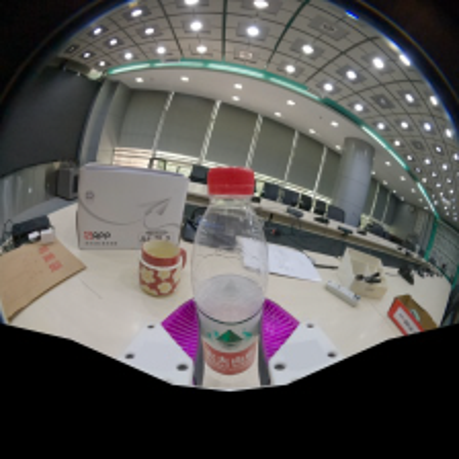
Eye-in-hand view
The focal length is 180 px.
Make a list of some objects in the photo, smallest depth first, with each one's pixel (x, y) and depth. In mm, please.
red floral mug: [162, 261]; 303 mm
white cardboard box: [117, 207]; 382 mm
open beige box: [353, 261]; 565 mm
white paper sheet: [281, 261]; 619 mm
black office chair: [373, 228]; 3116 mm
black office chair: [335, 214]; 3341 mm
black office chair: [197, 173]; 4490 mm
black office chair: [271, 191]; 5058 mm
black office chair: [289, 197]; 5241 mm
black office chair: [306, 201]; 5664 mm
black office chair: [320, 205]; 5757 mm

